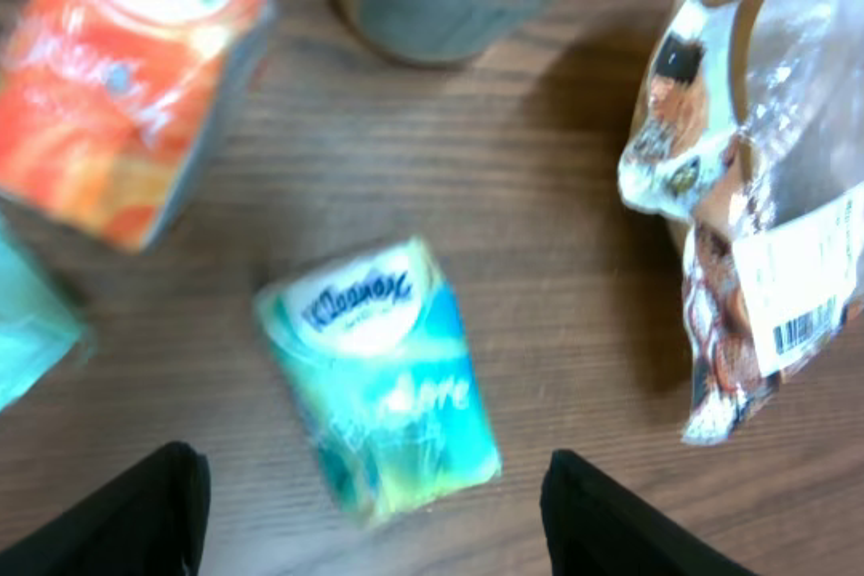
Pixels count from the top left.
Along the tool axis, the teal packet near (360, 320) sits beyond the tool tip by 0.049 m.
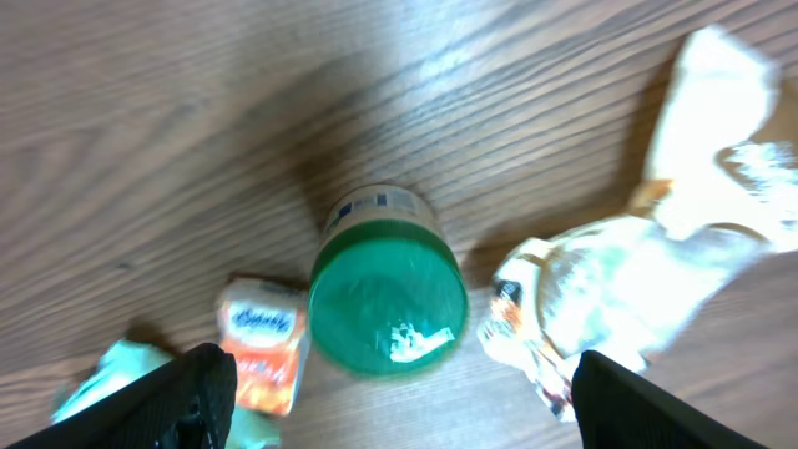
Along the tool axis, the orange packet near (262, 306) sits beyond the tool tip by 0.107 m.
